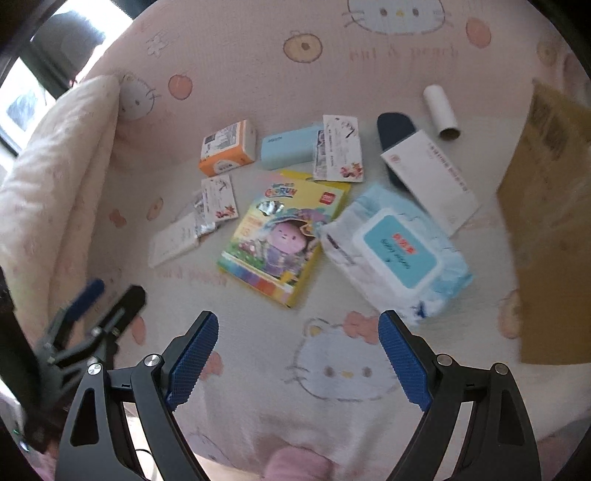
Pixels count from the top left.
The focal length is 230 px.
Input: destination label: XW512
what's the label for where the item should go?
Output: XW512
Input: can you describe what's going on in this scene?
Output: a bunch of small items, including a colorful cartoon box, a wipes pack and some white cards, are spread out on a pale pink sheet with cartoon cat prints. a brown cardboard box sits at the right edge. black and blue gripper jaws reach in from the bottom, and another similar gripper shows on the left.
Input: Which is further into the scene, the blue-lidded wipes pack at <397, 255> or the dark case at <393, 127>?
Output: dark case
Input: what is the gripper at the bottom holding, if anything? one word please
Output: nothing
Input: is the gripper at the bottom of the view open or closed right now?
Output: it's open, with its two jaws spread well apart.
